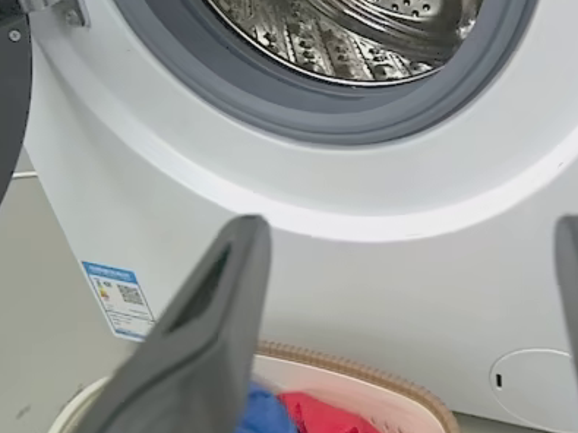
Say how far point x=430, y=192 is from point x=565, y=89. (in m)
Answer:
0.136 meters
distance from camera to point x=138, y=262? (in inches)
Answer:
That's 29.3 inches.
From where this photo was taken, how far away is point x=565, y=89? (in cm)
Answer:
Roughly 44.8 centimeters from the viewpoint.
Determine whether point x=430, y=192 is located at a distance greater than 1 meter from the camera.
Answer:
No.
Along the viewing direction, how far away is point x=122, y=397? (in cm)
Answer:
The camera is 8.3 centimeters from point x=122, y=397.
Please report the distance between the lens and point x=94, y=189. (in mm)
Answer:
703 millimeters.
